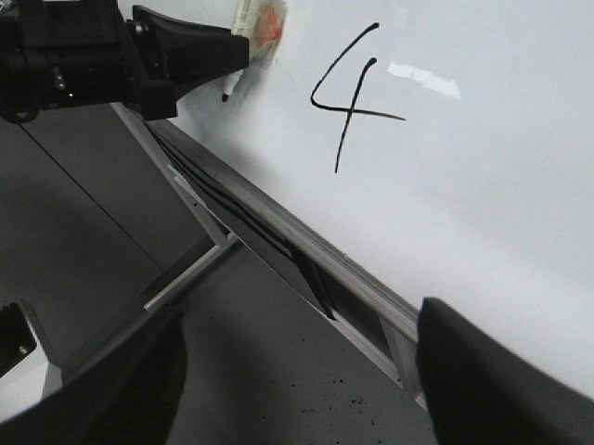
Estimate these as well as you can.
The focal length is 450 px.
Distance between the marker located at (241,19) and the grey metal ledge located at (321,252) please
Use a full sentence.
The straight-line distance between the marker located at (241,19) and the grey metal ledge located at (321,252) is 177 millimetres.
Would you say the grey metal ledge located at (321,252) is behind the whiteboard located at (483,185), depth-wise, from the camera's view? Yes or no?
Yes
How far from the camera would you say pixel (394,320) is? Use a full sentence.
In this image, the depth of pixel (394,320) is roughly 287 millimetres.
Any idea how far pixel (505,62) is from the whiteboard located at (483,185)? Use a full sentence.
The estimated distance from the whiteboard located at (483,185) to pixel (505,62) is 61 millimetres.
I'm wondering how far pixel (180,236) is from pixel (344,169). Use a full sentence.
The Euclidean distance from pixel (344,169) to pixel (180,236) measures 1093 millimetres.
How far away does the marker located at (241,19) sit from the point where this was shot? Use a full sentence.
The range from the camera to the marker located at (241,19) is 326 millimetres.
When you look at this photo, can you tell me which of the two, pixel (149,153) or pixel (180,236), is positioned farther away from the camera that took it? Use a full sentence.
Of the two, pixel (149,153) and pixel (180,236), the farther is pixel (180,236).
